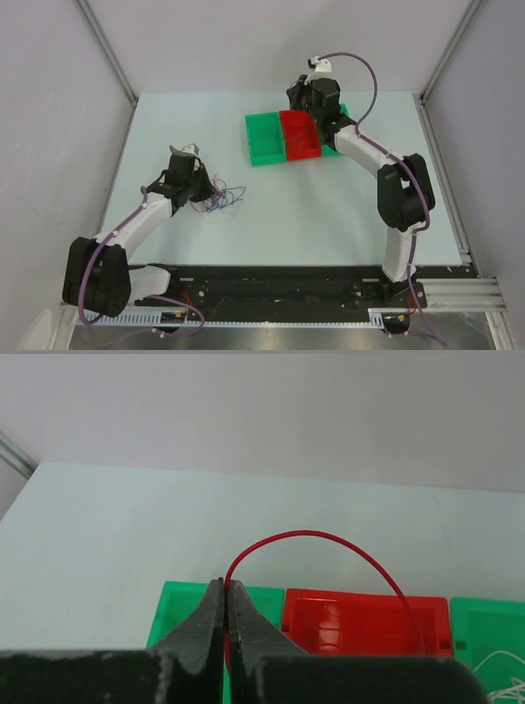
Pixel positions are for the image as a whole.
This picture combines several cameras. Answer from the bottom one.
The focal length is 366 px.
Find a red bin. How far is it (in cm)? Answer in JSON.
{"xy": [366, 621], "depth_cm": 29.6}
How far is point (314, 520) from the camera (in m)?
0.43
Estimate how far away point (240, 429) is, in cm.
42.3
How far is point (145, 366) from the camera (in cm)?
38.6
